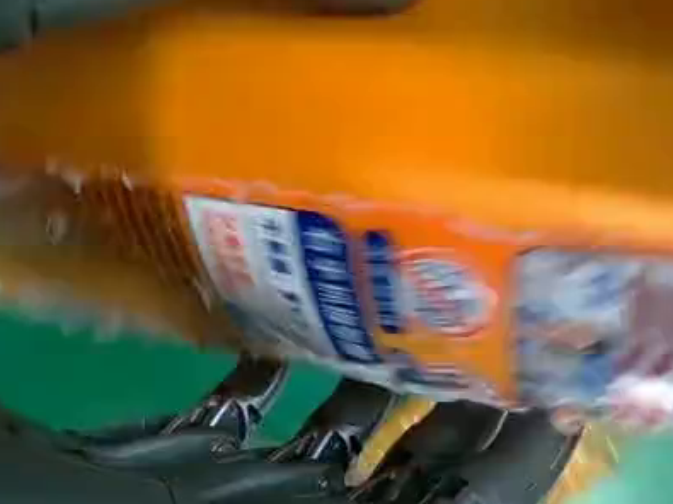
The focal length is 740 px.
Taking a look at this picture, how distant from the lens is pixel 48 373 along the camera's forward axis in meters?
0.30

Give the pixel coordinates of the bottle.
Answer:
(375, 113)

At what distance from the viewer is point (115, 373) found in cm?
31.7

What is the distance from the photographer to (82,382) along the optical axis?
12.29 inches

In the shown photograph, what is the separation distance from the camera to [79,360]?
12.07 inches
